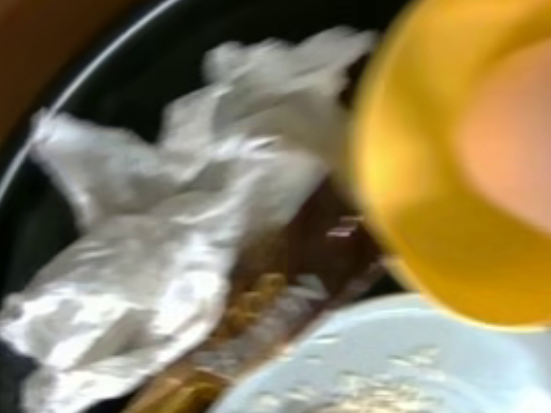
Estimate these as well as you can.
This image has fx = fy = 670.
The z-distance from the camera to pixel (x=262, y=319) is 8.0 in.
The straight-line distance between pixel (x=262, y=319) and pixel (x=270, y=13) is 4.1 in.
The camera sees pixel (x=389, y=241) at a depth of 7.9 in.
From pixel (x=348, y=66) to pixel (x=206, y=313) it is 3.6 in.
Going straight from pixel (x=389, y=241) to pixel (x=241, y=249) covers 1.8 in.
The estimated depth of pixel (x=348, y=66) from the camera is 8.7 in.
